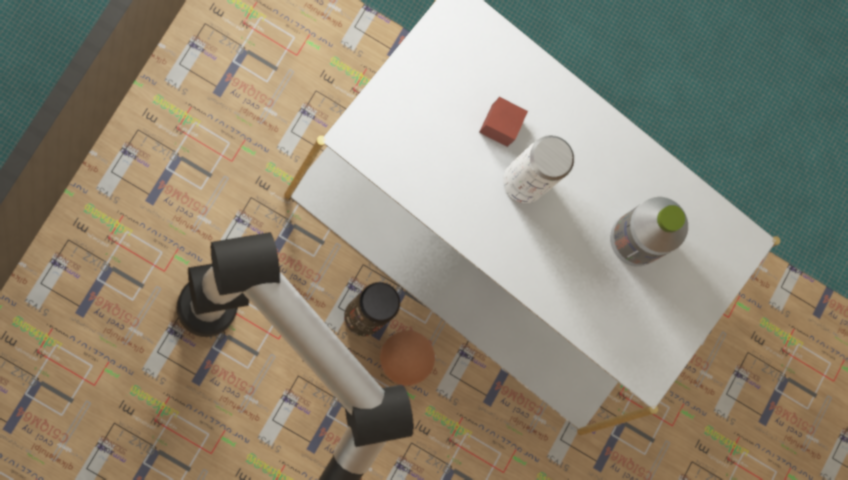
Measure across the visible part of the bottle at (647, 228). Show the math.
True size ≈ 6.3 cm
Opposite edges: (635, 208), (663, 255)
Apparent size = sqrt((663 - 635)^2 + (255 - 208)^2) = 55 px
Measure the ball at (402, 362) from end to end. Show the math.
True size ≈ 7.0 cm
Opposite edges: (388, 377), (426, 339)
Apparent size = sqrt((426 - 388)^2 + (377 - 339)^2) = 54 px
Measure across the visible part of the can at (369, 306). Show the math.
True size ≈ 5.2 cm
Opposite edges: (358, 295), (386, 323)
Apparent size = sqrt((386 - 358)^2 + (323 - 295)^2) = 40 px
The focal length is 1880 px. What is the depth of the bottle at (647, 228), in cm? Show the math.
Distance from the camera = focal length * true size / apparent size = 1880 * 6.3 / 55 = 215.3 cm
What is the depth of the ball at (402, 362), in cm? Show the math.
Distance from the camera = focal length * true size / apparent size = 1880 * 7.0 / 54 = 243.7 cm
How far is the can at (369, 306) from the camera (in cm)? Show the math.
Distance from the camera = focal length * true size / apparent size = 1880 * 5.2 / 40 = 244.4 cm
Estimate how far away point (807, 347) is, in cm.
262.2
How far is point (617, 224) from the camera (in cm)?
224.2
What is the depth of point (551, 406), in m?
2.528
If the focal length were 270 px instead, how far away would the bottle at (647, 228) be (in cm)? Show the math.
Distance from the camera = focal length * true size / apparent size = 270 * 6.3 / 55 = 30.9 cm
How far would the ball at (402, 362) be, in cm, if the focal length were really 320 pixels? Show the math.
Distance from the camera = focal length * true size / apparent size = 320 * 7.0 / 54 = 41.5 cm
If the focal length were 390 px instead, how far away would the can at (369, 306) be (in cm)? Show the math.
Distance from the camera = focal length * true size / apparent size = 390 * 5.2 / 40 = 50.7 cm
